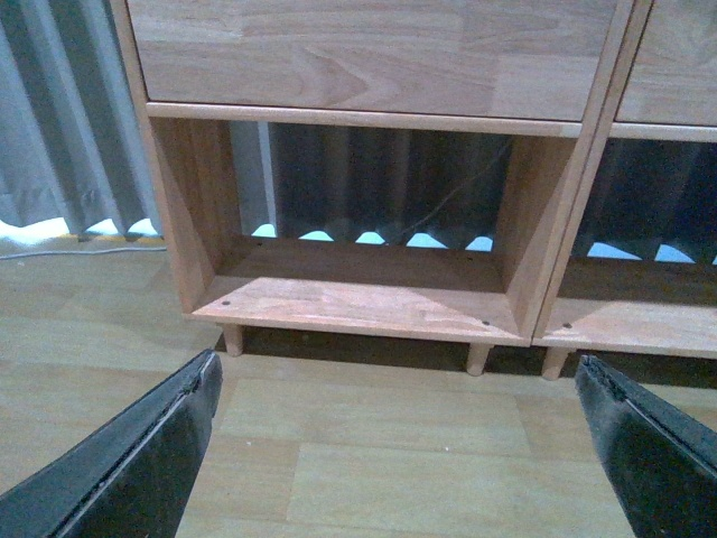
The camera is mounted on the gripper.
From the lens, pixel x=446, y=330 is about 76.9 cm away.
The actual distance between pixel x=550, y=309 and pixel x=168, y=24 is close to 66.1 cm.
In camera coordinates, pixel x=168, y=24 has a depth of 51.1 cm.
